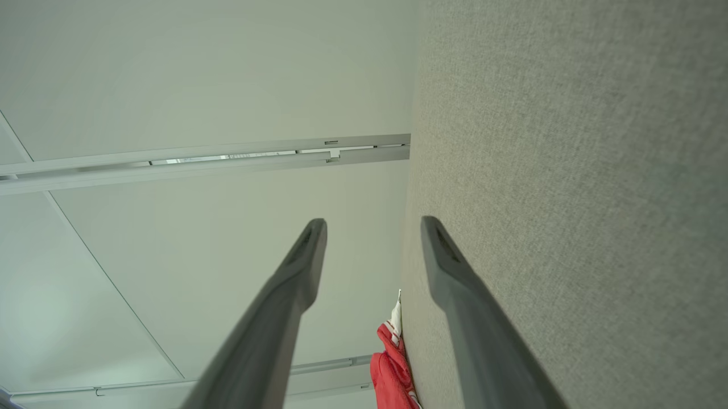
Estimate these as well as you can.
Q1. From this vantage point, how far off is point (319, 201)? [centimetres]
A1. 82.7 centimetres.

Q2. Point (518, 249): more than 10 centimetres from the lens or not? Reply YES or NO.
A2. YES.

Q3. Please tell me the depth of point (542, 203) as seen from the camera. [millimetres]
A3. 153 millimetres.

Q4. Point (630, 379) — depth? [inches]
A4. 4.5 inches.

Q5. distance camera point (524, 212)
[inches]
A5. 6.6 inches.

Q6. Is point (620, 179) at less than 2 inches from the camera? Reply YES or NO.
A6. NO.

